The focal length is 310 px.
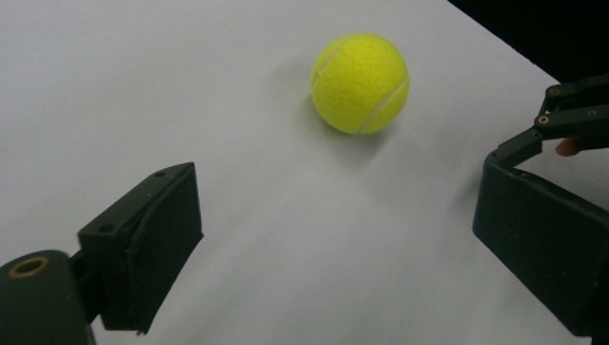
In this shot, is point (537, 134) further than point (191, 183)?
Yes

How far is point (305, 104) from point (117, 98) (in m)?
0.127

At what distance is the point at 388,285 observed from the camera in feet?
0.640

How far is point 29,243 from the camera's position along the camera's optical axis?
0.505 ft

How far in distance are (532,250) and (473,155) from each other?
20.4cm

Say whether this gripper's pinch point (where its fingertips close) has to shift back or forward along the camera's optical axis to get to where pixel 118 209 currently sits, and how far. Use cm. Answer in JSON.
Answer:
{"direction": "back", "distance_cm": 4.1}

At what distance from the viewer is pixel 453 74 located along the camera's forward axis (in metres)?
0.300

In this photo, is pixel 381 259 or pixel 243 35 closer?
pixel 381 259

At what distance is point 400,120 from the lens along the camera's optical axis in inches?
10.13

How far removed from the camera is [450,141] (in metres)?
0.262

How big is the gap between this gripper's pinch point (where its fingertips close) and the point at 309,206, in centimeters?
9.2

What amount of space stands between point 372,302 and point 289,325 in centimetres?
5.3

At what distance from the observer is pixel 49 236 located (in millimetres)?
157

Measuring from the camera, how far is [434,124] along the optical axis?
0.266 m

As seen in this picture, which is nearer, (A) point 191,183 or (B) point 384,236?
(A) point 191,183

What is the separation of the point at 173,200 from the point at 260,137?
0.136 metres

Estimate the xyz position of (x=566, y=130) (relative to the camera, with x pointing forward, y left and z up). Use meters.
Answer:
(0.193, -0.165, 0.026)

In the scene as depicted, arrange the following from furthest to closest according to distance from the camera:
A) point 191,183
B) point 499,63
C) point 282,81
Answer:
point 499,63, point 282,81, point 191,183

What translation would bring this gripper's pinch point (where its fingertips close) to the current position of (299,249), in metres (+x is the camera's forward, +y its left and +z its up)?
(0.077, 0.013, -0.040)

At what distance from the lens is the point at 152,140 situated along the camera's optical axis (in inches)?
7.61

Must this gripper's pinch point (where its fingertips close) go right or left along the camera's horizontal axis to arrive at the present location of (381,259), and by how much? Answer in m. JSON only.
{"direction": "right", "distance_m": 0.040}

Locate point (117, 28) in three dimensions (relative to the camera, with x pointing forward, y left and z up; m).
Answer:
(0.220, 0.133, 0.103)

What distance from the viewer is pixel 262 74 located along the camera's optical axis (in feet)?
0.781

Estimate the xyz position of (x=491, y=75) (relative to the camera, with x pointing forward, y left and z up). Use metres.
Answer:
(0.315, -0.193, 0.099)

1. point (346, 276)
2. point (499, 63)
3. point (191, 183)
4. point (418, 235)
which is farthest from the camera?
point (499, 63)

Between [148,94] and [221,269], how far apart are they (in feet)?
0.410

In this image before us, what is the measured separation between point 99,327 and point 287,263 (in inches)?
3.76
